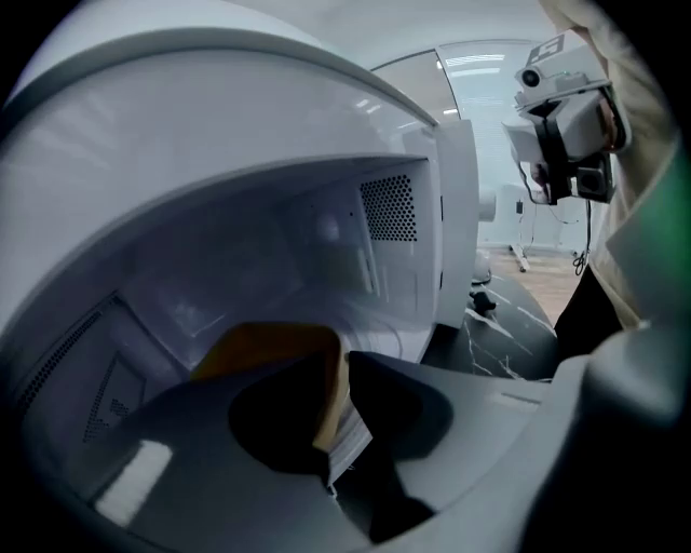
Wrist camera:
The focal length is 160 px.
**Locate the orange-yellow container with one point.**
269,351

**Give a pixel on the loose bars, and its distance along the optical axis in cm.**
Loose bars not visible

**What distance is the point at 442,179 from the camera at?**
About 11.5 cm

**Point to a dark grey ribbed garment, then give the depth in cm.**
Dark grey ribbed garment not found

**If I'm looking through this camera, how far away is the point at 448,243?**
About 14.3 cm

